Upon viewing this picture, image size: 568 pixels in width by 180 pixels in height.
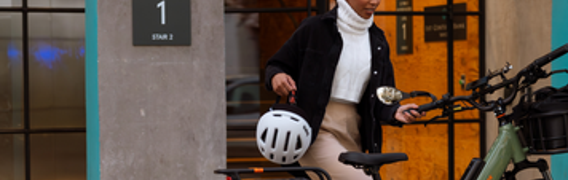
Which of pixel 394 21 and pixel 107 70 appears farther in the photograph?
pixel 394 21

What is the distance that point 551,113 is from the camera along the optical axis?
3369mm

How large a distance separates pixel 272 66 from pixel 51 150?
9.32 ft

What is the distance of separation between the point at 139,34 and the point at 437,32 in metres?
2.74

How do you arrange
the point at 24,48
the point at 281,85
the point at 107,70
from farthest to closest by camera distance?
1. the point at 24,48
2. the point at 107,70
3. the point at 281,85

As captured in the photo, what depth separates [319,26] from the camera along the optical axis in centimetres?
396

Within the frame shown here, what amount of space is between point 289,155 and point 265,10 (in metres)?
2.80

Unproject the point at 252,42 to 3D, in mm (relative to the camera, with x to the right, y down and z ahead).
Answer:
(-215, -332, 6349)

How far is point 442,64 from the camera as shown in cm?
664

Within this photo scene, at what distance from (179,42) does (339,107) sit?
1091 mm

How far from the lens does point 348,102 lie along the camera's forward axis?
3945 mm

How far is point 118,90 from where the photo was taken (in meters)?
4.60

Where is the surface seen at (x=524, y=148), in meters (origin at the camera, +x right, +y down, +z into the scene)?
(0.96, 0.24, 3.57)

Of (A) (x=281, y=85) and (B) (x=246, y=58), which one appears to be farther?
(B) (x=246, y=58)

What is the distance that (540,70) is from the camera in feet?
11.3

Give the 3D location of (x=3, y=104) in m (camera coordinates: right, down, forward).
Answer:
(-1.89, 0.10, 6.26)

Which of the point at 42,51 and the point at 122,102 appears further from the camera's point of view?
the point at 42,51

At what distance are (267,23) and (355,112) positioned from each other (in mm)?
2458

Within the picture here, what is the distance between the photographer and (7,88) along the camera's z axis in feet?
20.5

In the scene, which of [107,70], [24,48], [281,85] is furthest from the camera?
[24,48]

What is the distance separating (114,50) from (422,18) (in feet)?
8.93

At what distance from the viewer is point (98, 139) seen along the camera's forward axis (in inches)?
181

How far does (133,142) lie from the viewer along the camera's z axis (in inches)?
182
